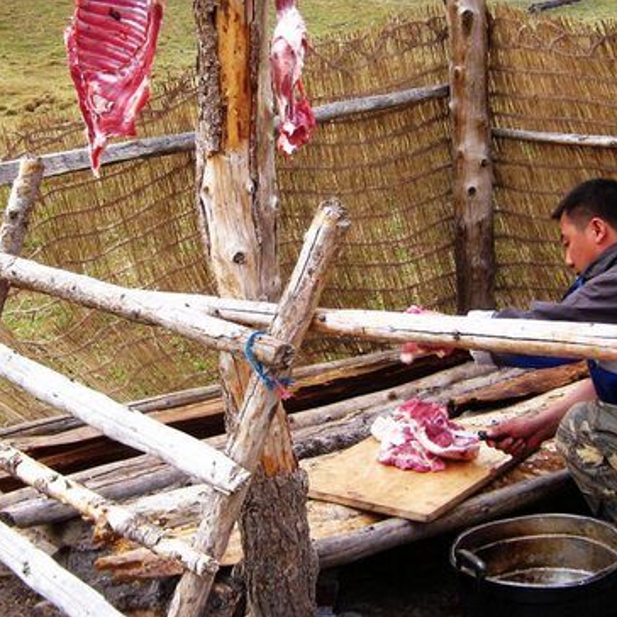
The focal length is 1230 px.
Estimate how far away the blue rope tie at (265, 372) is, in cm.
322.7
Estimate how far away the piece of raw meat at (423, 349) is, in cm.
354.3
